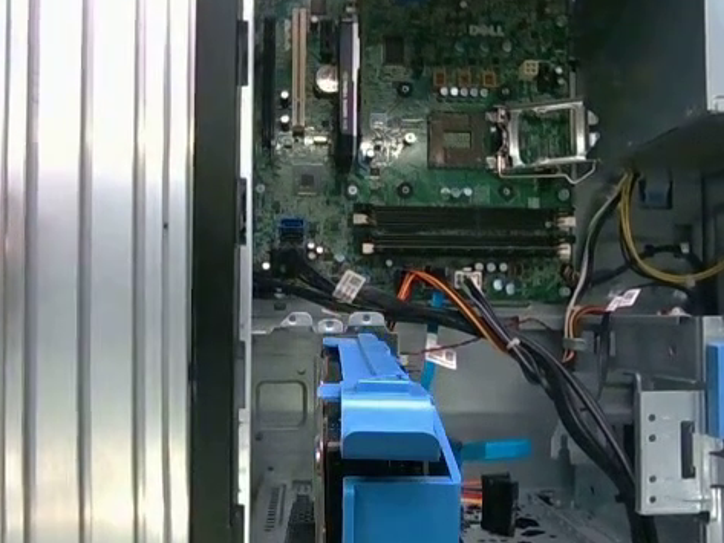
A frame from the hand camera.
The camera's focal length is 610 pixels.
Question: between the point at (201, 60) and the point at (86, 526) which is further from camera
A: the point at (86, 526) B: the point at (201, 60)
Answer: A: the point at (86, 526)

Question: distance from camera to the point at (147, 98)?
A: 45 cm B: 66 cm
Answer: A: 45 cm

Question: Is it more than 83 cm from the camera to the point at (576, 435)?
A: Yes B: No
Answer: B: No

Question: Give the 3D distance separating the point at (576, 435) and the point at (452, 52).
A: 28 cm B: 41 cm C: 58 cm D: 83 cm
Answer: A: 28 cm

Question: Report the depth value at the point at (639, 117).
A: 39 cm B: 84 cm
Answer: A: 39 cm

Question: Measure the straight-line distance from the point at (565, 355) to the point at (147, 98).
A: 11 cm B: 24 cm C: 16 cm D: 36 cm
Answer: D: 36 cm

